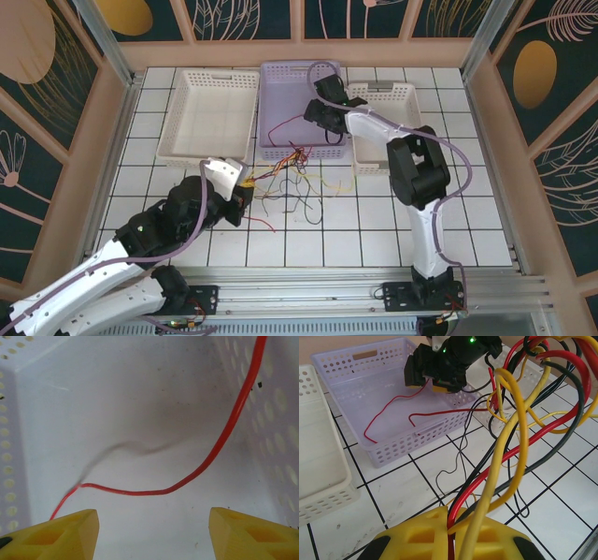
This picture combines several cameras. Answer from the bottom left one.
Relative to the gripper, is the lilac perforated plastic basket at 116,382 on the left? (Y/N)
Y
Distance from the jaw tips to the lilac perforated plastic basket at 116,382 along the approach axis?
4.6 in
